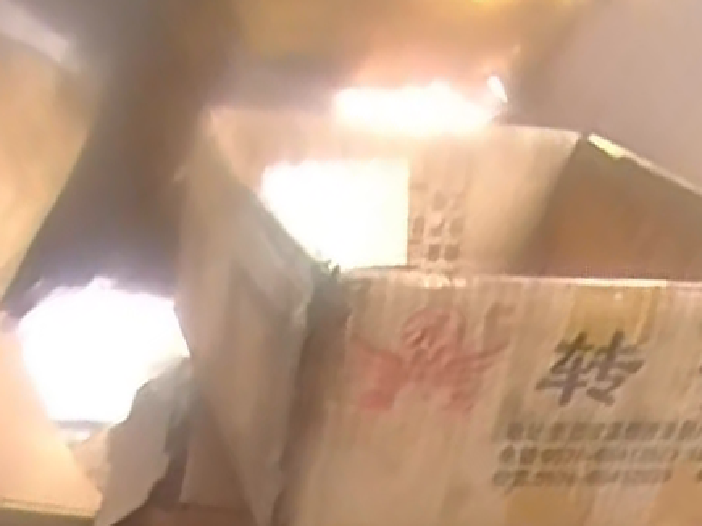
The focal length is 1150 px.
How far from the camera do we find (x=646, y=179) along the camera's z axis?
0.770m

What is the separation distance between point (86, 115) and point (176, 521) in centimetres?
98.0

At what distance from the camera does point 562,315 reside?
51.3 cm

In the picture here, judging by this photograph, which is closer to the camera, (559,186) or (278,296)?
(278,296)

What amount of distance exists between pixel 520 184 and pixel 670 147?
0.501 m

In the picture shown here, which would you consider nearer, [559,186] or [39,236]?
[559,186]

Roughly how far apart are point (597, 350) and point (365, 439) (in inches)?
4.35

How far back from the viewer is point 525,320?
20.05 inches

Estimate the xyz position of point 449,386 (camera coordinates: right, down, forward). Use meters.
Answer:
(0.043, 0.054, 0.513)

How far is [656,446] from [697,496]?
4.7 centimetres

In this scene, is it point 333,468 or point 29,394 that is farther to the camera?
point 29,394

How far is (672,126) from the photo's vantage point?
4.263 ft

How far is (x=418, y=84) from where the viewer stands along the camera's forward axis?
1.352 meters

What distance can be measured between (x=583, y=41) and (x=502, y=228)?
64.3cm

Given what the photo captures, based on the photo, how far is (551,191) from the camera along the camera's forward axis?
0.821m

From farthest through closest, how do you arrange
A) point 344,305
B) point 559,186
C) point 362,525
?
1. point 559,186
2. point 362,525
3. point 344,305

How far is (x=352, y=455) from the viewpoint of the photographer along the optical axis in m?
0.514

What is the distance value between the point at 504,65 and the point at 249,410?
0.905 metres

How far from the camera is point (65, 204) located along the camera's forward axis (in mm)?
1556

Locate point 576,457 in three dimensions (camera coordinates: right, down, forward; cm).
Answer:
(10.5, 9.1, 54.9)

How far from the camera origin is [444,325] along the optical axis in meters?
0.498

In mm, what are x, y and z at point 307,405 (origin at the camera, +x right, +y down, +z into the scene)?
(-19, 63, 509)

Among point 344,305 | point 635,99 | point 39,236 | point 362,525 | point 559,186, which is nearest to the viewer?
point 344,305
